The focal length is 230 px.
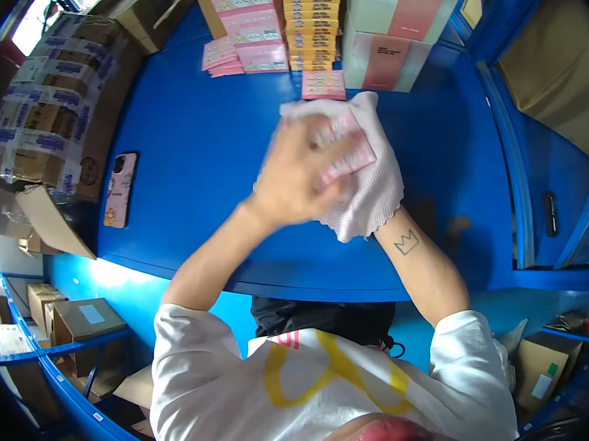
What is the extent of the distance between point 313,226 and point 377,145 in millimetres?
152

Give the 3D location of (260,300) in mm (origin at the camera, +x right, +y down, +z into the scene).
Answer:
(-92, 214, 575)

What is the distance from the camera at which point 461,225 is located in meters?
0.308

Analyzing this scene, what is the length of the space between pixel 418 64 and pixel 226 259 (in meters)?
0.419

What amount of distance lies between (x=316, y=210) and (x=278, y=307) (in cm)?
37.0

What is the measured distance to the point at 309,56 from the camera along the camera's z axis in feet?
1.075

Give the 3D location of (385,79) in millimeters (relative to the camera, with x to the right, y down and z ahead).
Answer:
(160, -249, 320)

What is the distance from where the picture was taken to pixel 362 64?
0.953 ft

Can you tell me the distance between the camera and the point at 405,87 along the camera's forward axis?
0.329 metres

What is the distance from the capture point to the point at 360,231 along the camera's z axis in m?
0.314

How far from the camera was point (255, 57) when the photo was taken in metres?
0.341

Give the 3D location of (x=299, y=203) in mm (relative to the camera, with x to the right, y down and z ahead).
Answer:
(6, -19, 263)

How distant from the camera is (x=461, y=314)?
0.742ft

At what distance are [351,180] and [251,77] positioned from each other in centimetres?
32.9

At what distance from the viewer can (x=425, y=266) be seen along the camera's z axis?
0.256 meters

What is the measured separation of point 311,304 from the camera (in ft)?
1.800
